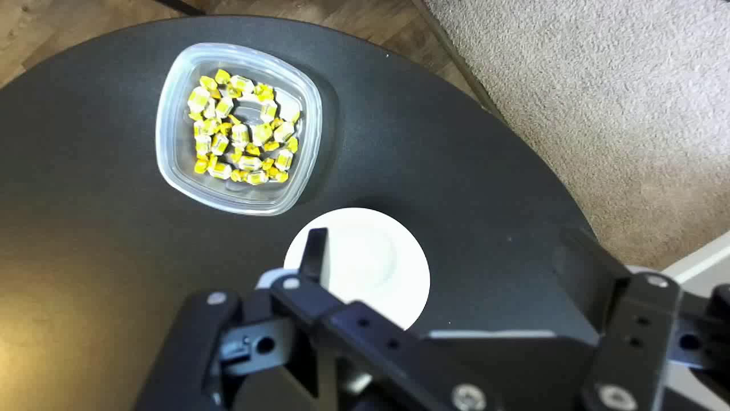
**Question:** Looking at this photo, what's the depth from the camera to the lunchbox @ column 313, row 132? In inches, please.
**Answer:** 17.5

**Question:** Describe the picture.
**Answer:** A black gripper is over a dark table with a round white dish and a clear plastic container of small yellow and white wrapped pieces.

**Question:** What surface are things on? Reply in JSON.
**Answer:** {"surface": "table", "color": "black"}

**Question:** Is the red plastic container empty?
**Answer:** It's clear, not red, and isn't empty.

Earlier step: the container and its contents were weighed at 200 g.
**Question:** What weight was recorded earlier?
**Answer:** The recorded weight was 200 g.

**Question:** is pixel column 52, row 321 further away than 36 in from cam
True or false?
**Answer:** false

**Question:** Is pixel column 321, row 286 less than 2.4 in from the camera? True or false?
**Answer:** false

